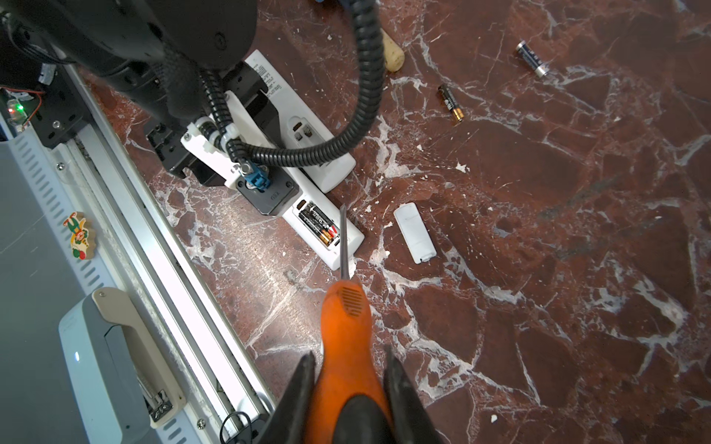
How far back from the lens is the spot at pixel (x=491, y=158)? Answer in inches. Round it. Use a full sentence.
The spot at pixel (x=491, y=158) has a depth from the camera of 11 inches.
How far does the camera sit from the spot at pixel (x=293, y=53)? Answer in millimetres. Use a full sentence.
In this image, the depth of the spot at pixel (x=293, y=53) is roughly 314 millimetres.
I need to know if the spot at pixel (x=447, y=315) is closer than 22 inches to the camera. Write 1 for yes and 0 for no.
1
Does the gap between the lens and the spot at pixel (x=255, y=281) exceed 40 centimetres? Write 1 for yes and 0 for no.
0
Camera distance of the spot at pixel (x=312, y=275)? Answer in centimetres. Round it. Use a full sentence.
From where the picture was taken, the spot at pixel (x=312, y=275) is about 28 centimetres away.
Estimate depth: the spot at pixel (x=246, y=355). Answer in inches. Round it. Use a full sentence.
The spot at pixel (x=246, y=355) sits 11 inches from the camera.
